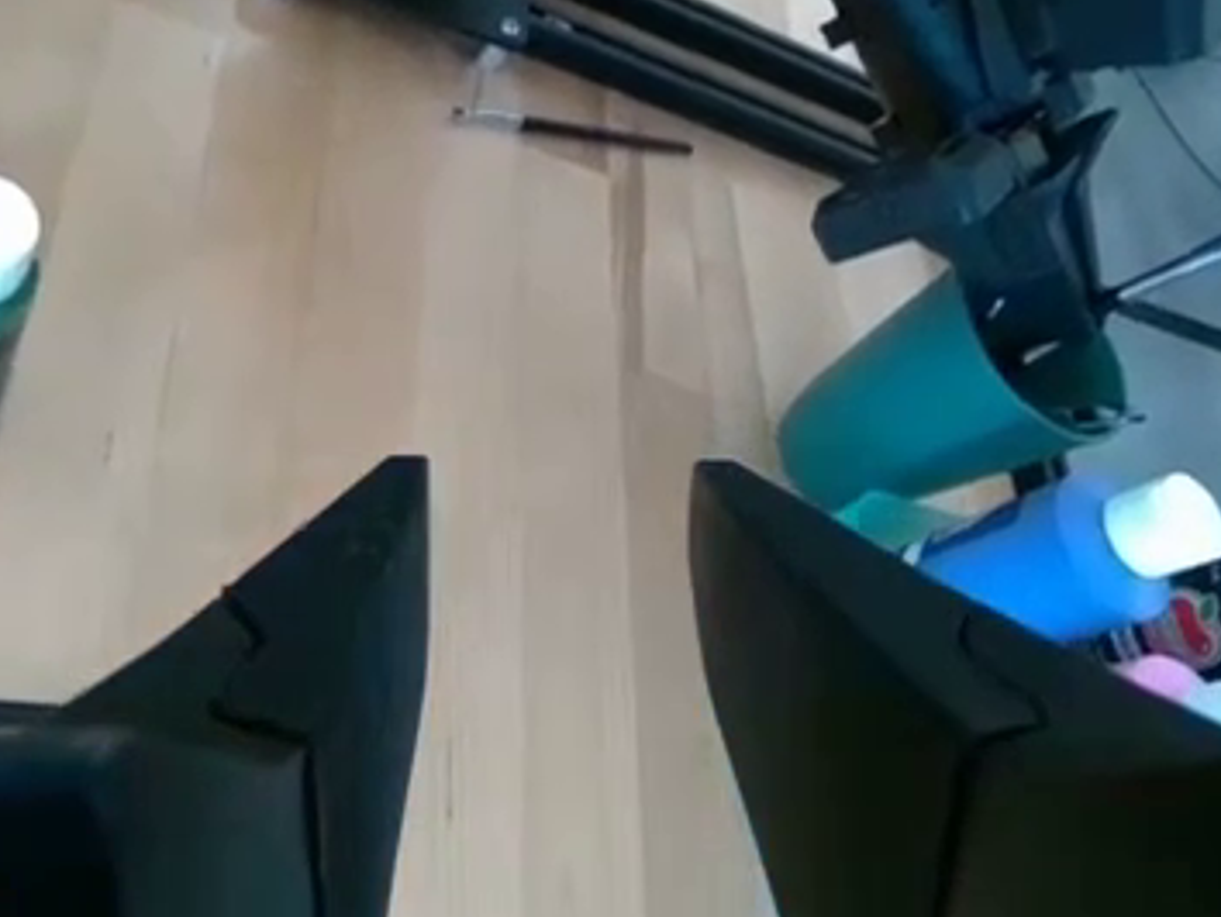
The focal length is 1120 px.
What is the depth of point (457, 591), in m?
0.397
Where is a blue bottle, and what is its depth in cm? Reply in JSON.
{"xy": [1074, 553], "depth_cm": 34.7}
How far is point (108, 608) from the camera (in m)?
0.339
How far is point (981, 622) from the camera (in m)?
0.072
